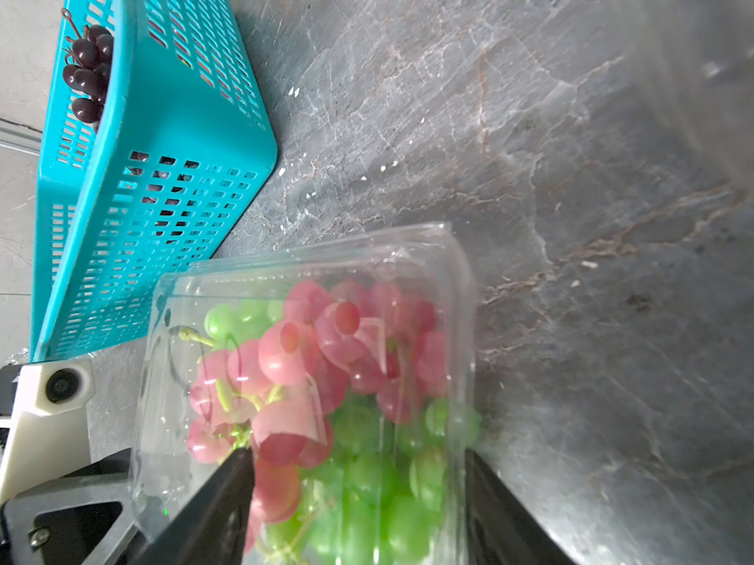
How much does the wrist need to advance for the fingertips to be even with the teal basket at x=147, y=189? Roughly is fine. -> ~12 centimetres.
Do we move right or left to line up with the teal basket at x=147, y=189? -> Left.
How far should the fingers shift up or down, in the wrist frame, to be in line with the teal basket at x=147, y=189? Roughly is fine. -> 5 centimetres up.
